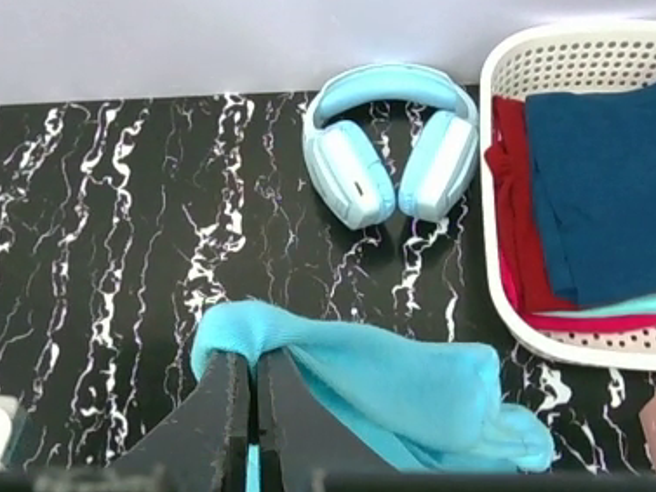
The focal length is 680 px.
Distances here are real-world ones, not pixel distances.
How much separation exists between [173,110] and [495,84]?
1.234 feet

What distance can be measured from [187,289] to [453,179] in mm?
292

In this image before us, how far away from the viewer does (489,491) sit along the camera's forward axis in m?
0.034

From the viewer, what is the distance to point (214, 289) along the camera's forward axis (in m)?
0.708

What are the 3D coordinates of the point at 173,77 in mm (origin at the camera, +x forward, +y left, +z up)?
(804, 185, 201)

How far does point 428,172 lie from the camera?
65.1 cm

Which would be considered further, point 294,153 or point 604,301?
point 294,153

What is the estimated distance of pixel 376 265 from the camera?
70.5cm

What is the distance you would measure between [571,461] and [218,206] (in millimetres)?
433

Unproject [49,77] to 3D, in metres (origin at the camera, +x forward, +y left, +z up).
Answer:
(0.809, 0.340, 0.207)

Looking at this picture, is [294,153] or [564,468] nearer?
[564,468]

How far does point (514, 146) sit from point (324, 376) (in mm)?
565

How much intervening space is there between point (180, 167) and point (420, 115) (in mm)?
281

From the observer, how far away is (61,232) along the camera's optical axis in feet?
2.490

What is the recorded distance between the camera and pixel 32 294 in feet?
2.380

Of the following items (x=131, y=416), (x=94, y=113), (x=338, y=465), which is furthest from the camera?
(x=94, y=113)

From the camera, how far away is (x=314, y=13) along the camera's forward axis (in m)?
0.711

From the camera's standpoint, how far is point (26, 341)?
69.9cm

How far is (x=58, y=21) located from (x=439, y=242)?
0.475 meters

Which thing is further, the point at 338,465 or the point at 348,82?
the point at 348,82

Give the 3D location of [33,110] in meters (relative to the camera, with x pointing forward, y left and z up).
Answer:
(0.849, 0.378, 0.175)

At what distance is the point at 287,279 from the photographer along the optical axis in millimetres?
706

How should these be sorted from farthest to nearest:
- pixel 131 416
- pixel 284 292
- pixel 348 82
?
pixel 348 82 → pixel 284 292 → pixel 131 416
